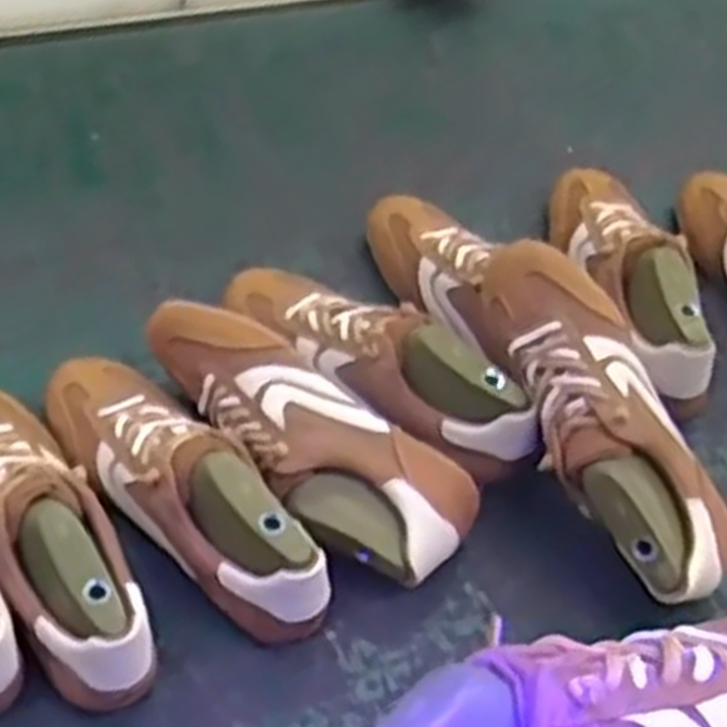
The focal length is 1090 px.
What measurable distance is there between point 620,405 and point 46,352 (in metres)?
0.43

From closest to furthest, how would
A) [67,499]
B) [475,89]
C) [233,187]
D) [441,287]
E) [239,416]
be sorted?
[67,499], [239,416], [441,287], [233,187], [475,89]

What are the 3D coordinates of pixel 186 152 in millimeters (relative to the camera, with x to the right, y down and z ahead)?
(-172, -205, 1059)

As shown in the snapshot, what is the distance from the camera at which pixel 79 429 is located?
74.4cm

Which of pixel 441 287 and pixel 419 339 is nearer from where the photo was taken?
pixel 419 339

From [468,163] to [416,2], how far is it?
0.898 feet

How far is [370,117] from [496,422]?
17.87 inches

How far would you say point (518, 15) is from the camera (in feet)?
3.99

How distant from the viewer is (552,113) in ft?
3.71

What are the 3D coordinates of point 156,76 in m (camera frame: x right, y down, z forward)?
(-0.214, -0.297, 1.130)

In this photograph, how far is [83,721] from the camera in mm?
645

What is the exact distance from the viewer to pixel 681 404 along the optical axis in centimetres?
89.7

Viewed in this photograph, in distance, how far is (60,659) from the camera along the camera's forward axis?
0.62 m

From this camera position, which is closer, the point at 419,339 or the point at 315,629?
the point at 315,629

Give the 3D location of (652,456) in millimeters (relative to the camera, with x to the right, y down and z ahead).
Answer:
(186, 61, 726)

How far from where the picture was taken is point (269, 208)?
1.01 metres

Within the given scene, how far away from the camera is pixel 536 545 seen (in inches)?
31.62

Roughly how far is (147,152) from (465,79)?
1.111 feet

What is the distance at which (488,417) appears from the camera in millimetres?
786

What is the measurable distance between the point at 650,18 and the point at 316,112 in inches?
15.83

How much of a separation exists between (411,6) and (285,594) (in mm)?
799

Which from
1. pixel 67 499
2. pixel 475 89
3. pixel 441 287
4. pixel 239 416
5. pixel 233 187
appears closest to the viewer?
pixel 67 499

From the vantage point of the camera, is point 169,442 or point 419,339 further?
point 419,339
